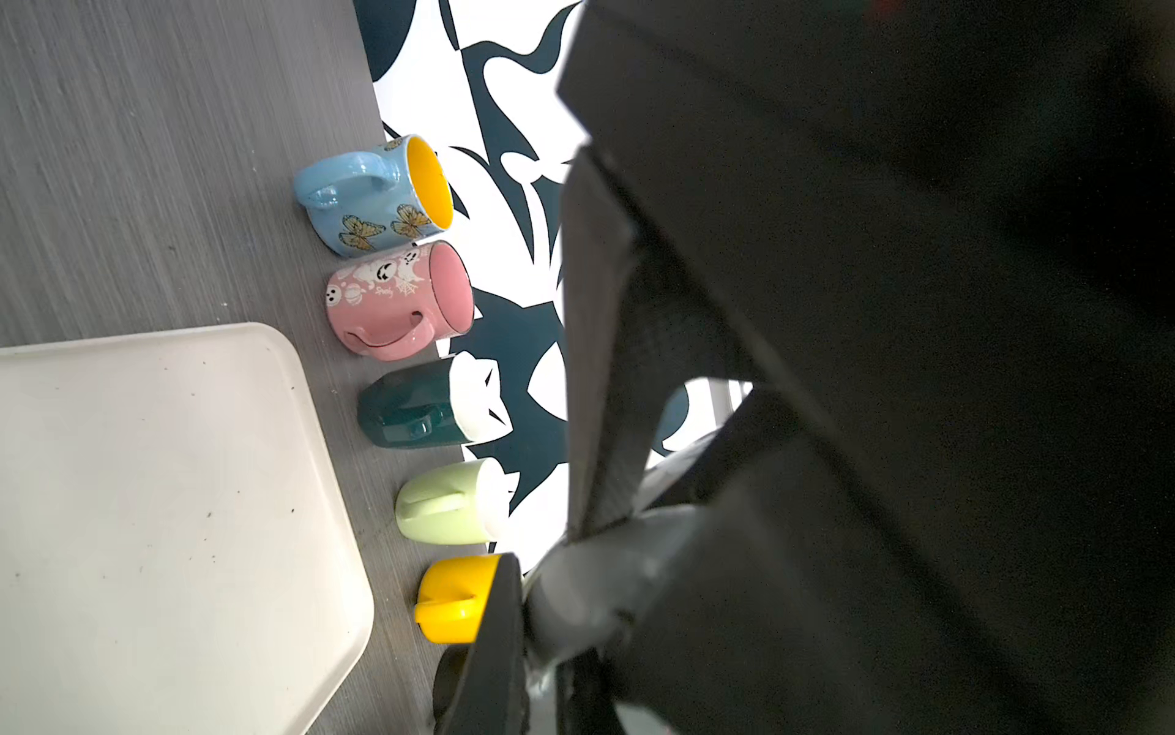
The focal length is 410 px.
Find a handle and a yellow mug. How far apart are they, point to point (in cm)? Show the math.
Handle: pixel (316, 182), depth ≈ 33.3 cm
Yellow mug: pixel (459, 580), depth ≈ 43.9 cm
Difference across the image ≈ 36.3 cm
Depth difference = 43.9 − 33.3 = 10.6 cm
Distance = √(difference across the image² + depth difference²) = √(36.3² + 10.6²) = 37.8 cm
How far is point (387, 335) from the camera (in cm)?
38.2
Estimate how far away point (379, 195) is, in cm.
36.9
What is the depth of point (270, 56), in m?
0.38
